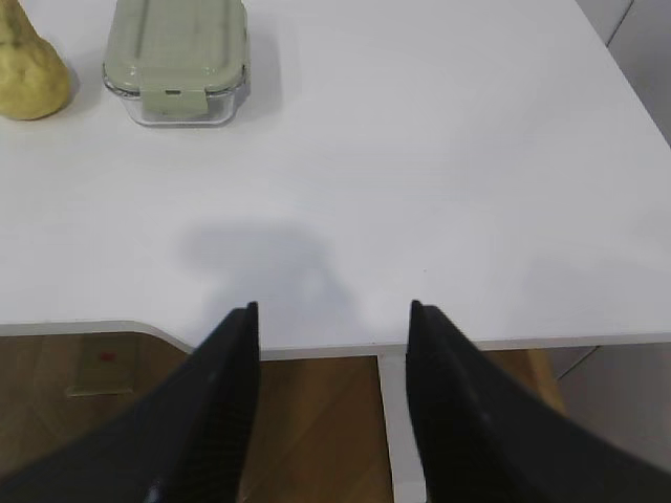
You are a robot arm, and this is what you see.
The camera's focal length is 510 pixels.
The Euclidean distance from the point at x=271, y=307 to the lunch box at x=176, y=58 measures 200 mm.
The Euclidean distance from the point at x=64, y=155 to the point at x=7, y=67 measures 70 mm.
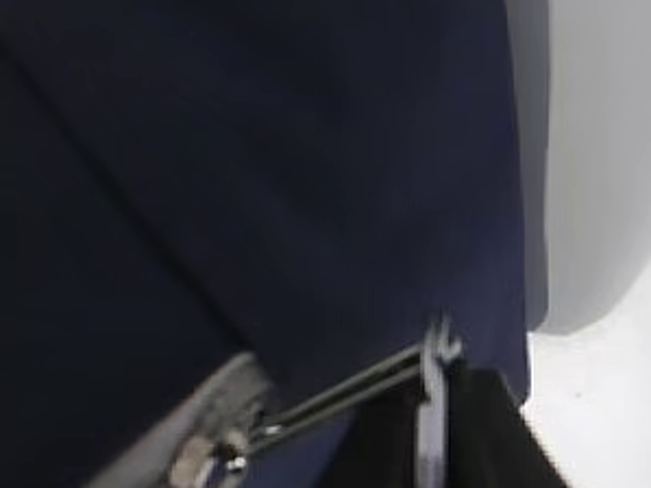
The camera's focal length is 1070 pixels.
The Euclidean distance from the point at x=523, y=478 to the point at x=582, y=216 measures 121 mm.
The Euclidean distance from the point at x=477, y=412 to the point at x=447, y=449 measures 6 mm.
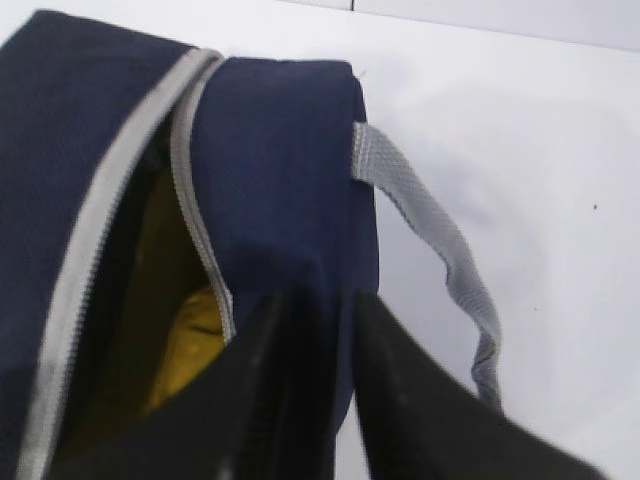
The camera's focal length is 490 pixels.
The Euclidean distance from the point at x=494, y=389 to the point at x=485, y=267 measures 87 mm.
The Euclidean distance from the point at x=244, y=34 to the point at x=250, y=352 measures 451 mm.
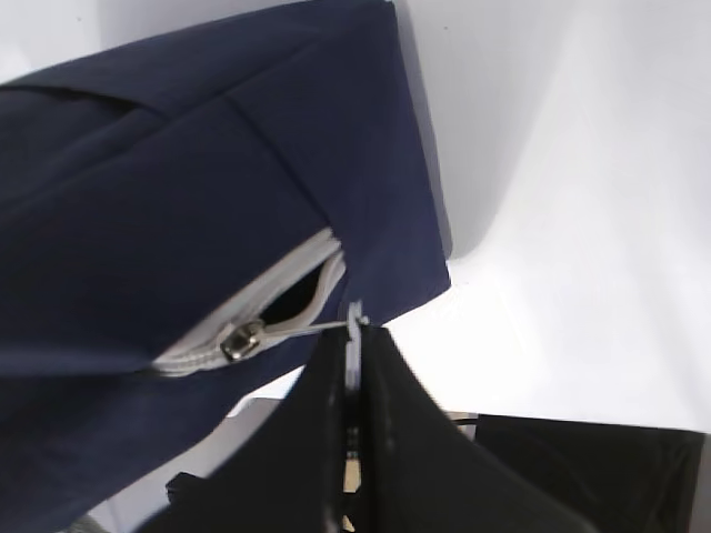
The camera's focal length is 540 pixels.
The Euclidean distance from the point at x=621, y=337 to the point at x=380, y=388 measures 187 mm.
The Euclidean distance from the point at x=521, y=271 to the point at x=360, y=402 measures 169 mm.
